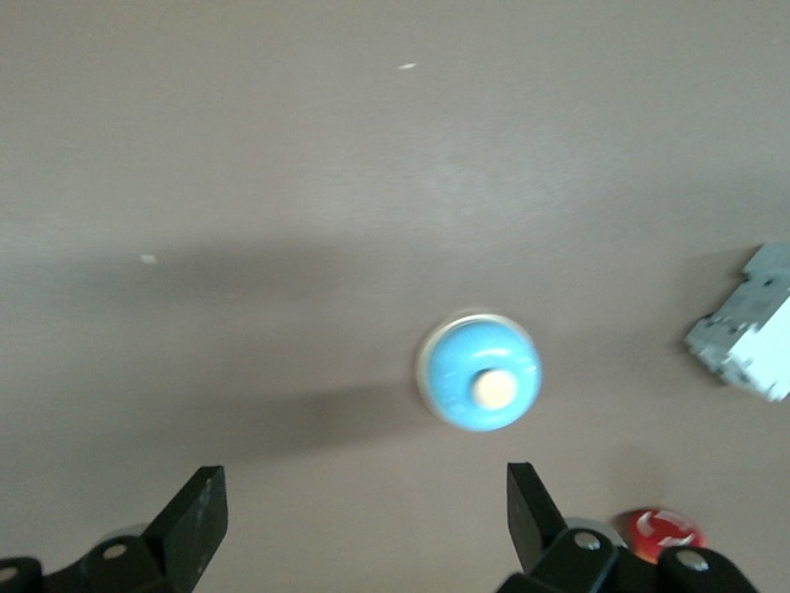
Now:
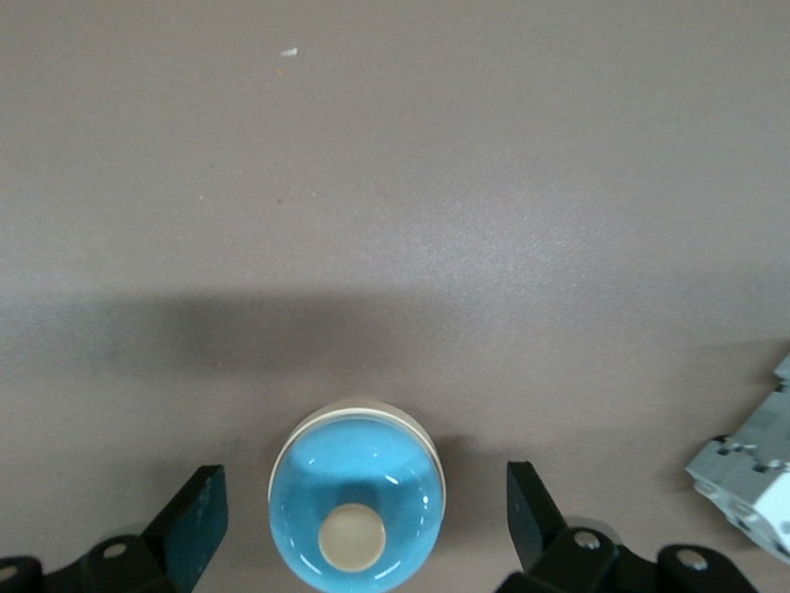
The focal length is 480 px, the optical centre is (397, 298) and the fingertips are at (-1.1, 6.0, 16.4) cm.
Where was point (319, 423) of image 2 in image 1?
[449, 328]
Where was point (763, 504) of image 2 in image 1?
[734, 350]
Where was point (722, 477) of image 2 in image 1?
[710, 338]
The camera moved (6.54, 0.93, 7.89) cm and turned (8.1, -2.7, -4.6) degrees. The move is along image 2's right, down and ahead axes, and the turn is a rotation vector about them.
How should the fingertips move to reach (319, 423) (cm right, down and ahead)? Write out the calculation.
In image 1: (449, 328)
Lens distortion: small
Corrected for the turn = (449, 328) rotated by (-8.1, 2.7, 4.6) degrees = (468, 403)
Parallax in x = 468 - 319 = 149 px
Pixels from centre = 468 - 397 = 71 px
Depth = (focal length * move right - pixels from centre * move ahead) / parallax = (480 * 6.54 - 71 * 7.89) / 149 = (3139.2 - 560.19) / 149 = 2579.01 / 149 = 17.3 cm
Right of the camera = (x - centre x) * depth / focal length = (319 - 397) * 17.3 / 480 = -2.8 cm
Down from the camera = (y - centre y) * depth / focal length = (423 - 298) * 17.3 / 480 = 4.5 cm
From the fingertips = (right, down, depth) - fingertips = (-2.8, 4.5, 17.3) - (-1.1, 6.0, 16.4) = (-1.7, -1.5, 0.9) cm
If I closed now, would that point be between the fingertips? maybe
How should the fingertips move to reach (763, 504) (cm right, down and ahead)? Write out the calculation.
In image 1: (734, 350)
Lens distortion: small
Corrected for the turn = (734, 350) rotated by (-8.1, 2.7, 4.6) degrees = (772, 453)
Parallax in y = 453 - 504 = -51 px
Pixels from centre = 453 - 298 = 155 px
Depth = (focal length * move down - pixels from centre * move ahead) / parallax = (480 * 0.93 - 155 * 7.89) / (-51) = (446.4 - 1222.95) / (-51) = -776.55 / (-51) = 15.2 cm
Right of the camera = (x - centre x) * depth / focal length = (763 - 397) * 15.2 / 480 = 11.6 cm
Down from the camera = (y - centre y) * depth / focal length = (504 - 298) * 15.2 / 480 = 6.5 cm
From the fingertips = (right, down, depth) - fingertips = (11.6, 6.5, 15.2) - (-1.1, 6.0, 16.4) = (12.7, 0.5, -1.2) cm
If I closed now, would that point be between the fingertips? no
